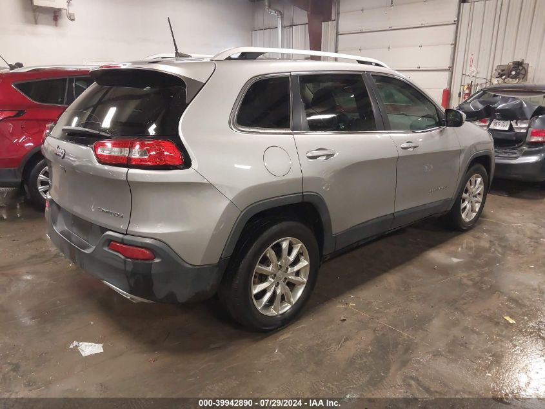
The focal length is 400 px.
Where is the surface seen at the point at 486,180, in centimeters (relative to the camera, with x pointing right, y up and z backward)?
(227, 25, -423)

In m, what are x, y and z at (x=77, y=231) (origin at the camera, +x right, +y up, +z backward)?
(-1.10, -0.15, -2.25)

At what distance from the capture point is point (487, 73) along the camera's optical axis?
9.14 meters

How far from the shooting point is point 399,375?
2.17m

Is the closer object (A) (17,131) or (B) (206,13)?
(A) (17,131)

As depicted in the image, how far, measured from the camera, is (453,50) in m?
9.45

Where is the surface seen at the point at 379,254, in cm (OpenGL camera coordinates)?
(98, -46, -366)

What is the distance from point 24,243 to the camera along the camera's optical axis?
3826mm

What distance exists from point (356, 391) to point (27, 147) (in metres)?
4.10

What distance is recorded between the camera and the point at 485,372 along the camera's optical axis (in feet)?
7.22

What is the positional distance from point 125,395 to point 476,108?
6.34 meters

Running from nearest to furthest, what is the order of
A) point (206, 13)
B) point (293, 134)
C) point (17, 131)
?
point (293, 134)
point (17, 131)
point (206, 13)

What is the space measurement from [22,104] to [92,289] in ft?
8.30

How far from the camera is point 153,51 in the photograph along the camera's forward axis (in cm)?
1057

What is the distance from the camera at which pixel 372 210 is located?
9.58ft

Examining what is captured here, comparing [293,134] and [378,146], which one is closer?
[293,134]

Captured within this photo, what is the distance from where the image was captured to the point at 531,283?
320cm

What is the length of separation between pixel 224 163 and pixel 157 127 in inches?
14.6

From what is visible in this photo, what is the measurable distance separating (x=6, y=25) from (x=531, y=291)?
9.74 metres

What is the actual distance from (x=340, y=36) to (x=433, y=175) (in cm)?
938

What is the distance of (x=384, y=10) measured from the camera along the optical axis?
10.5 meters

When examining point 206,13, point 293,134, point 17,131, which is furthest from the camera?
point 206,13
